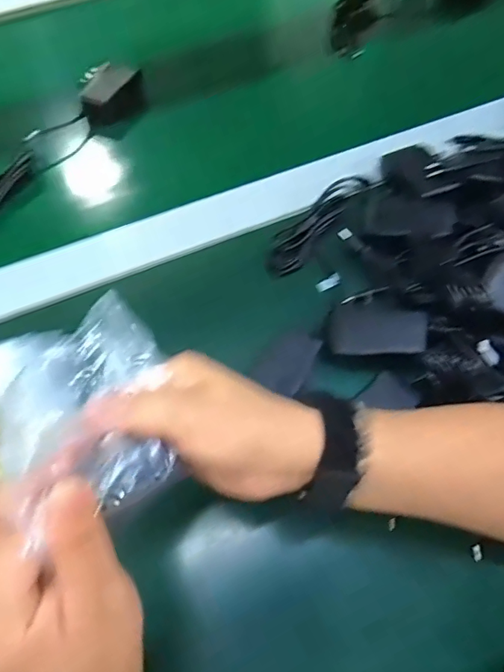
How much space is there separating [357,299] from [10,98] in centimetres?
66.8

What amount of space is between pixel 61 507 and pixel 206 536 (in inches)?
8.62

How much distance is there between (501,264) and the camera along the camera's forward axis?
0.354 metres

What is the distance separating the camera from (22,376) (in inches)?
14.26

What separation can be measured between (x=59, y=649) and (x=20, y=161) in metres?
0.452

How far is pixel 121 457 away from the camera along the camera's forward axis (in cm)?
22.0

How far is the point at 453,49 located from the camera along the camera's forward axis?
0.767 m

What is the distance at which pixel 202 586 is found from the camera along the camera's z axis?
36.5 centimetres

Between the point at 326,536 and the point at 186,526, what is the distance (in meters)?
0.108

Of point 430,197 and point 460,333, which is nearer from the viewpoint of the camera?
point 460,333

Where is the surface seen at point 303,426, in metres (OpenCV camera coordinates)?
(0.025, 0.044, 0.239)

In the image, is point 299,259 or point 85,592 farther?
point 299,259

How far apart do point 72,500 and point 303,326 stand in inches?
9.82

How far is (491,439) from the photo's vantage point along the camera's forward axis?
0.908 feet

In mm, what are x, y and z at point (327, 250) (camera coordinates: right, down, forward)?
(67, -76, 426)

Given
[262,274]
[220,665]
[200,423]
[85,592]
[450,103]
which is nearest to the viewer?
[85,592]

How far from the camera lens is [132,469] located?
22.0 cm

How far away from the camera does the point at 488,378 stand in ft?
1.233

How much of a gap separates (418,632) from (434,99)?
815mm

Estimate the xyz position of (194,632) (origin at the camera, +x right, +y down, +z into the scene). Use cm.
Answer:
(-4.2, 21.4, 35.1)

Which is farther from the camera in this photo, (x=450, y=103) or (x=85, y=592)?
(x=450, y=103)

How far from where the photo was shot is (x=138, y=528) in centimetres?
36.4

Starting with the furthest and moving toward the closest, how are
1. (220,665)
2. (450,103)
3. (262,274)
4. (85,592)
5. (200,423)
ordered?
(450,103), (262,274), (220,665), (200,423), (85,592)
